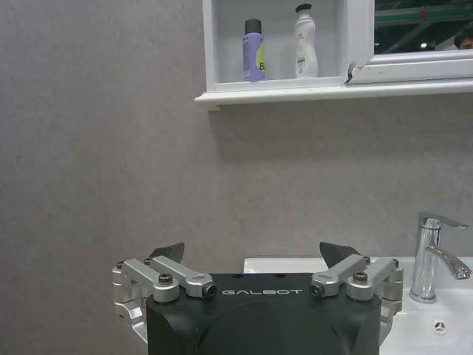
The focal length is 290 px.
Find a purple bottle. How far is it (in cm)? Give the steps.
Location: (253, 47)
Opposite edges: (252, 19), (255, 80)
Apparent size = √((255 − 252)² + (80 − 19)²) = 61 px
True size ≈ 12.0 cm
Depth = focal length × true size / apparent size = 290 × 12.0 / 61 = 57.0 cm
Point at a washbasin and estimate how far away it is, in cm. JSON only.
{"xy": [436, 328], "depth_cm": 55.9}
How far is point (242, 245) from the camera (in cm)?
70.8
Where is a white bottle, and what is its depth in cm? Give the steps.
Location: (306, 58)
Opposite edges: (296, 41), (314, 40)
Apparent size = √((314 − 296)² + (41 − 40)²) = 18 px
True size ≈ 3.5 cm
Depth = focal length × true size / apparent size = 290 × 3.5 / 18 = 56.4 cm
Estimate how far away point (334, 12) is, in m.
0.628
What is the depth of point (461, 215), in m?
0.651
